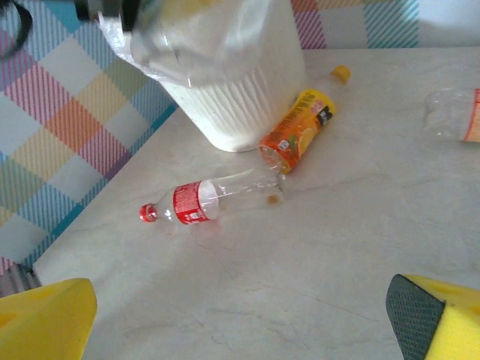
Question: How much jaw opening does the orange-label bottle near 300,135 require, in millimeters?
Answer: 55

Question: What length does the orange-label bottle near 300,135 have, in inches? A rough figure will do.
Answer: 5

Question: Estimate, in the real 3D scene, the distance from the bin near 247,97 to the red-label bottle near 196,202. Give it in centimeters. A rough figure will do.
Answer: 17

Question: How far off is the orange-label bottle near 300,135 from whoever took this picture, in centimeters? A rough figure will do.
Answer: 42

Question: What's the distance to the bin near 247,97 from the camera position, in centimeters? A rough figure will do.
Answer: 43

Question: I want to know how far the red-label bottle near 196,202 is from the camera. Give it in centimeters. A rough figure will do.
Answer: 42

